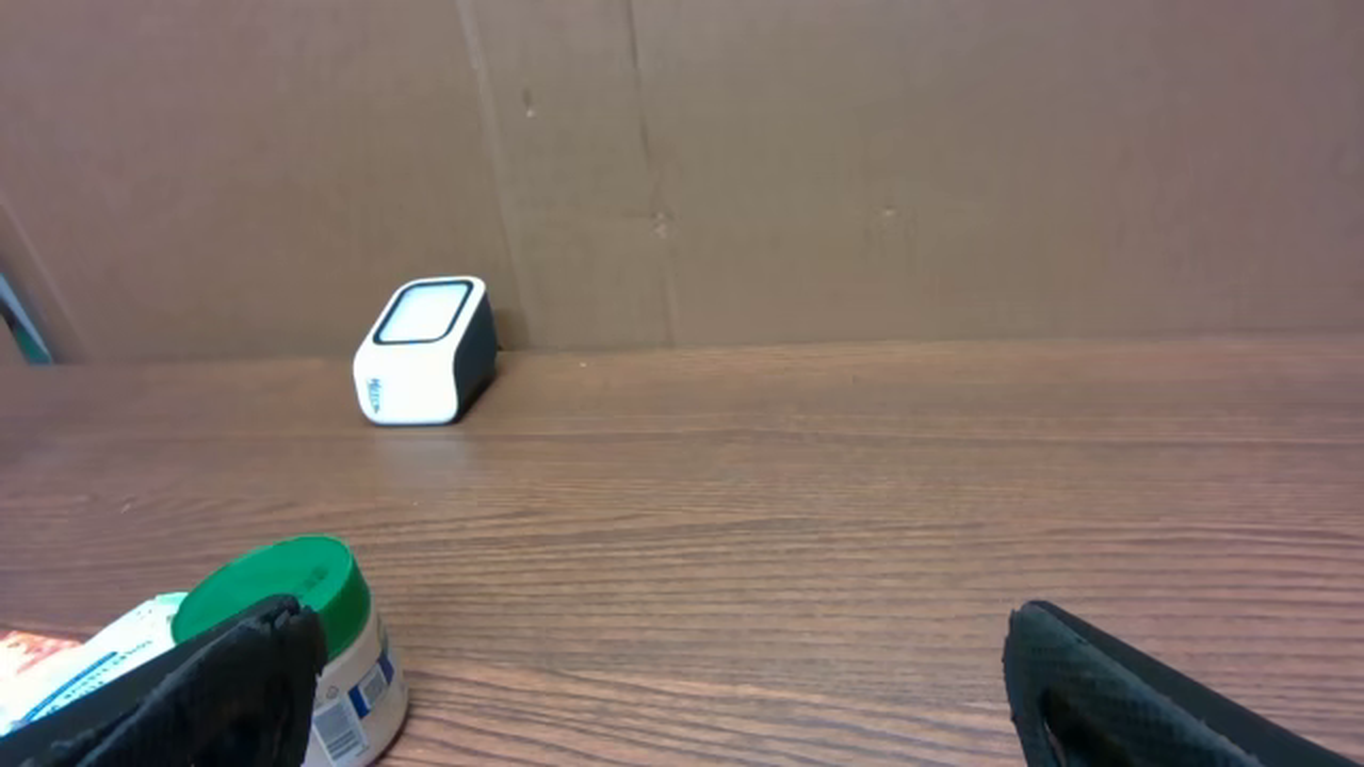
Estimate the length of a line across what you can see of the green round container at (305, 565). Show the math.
Real span ~ 7.0 cm
Edges: (200, 583), (369, 604)
Span in pixels = sqrt((369 - 200)**2 + (604 - 583)**2) = 170 px
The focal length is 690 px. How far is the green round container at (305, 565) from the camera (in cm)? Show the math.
Distance = focal length * real span / span in pixels = 690 * 7.0 / 170 = 28.4 cm
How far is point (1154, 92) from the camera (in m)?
0.488
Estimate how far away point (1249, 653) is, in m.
0.287
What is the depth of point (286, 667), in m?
0.088
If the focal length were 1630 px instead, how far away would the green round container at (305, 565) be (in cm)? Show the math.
Distance = focal length * real span / span in pixels = 1630 * 7.0 / 170 = 67.1 cm
